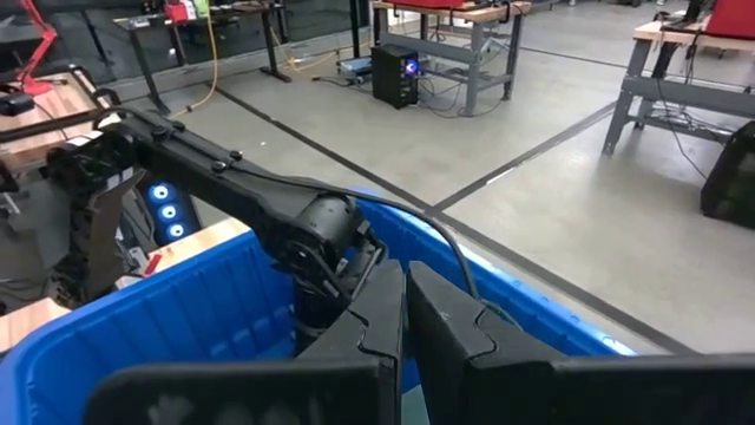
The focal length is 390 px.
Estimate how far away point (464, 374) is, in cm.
6.4
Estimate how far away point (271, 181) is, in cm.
32.7
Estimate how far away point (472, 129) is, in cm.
326.2
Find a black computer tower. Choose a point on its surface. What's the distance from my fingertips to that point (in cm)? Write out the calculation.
Where the fingertips would meet: at (414, 276), depth ≈ 10.9 cm
Black computer tower: at (394, 59), depth ≈ 354.8 cm
Ahead = object depth − fingertip depth = 354.8 − 10.9 = 343.9 cm
Right of the fingertips ≈ 15.0 cm
Down from the fingertips ≈ -140.7 cm
Straight-line distance = √(ahead² + right² + down²) = √(343.9² + 15.0² + (-140.7)²) = 371.9 cm
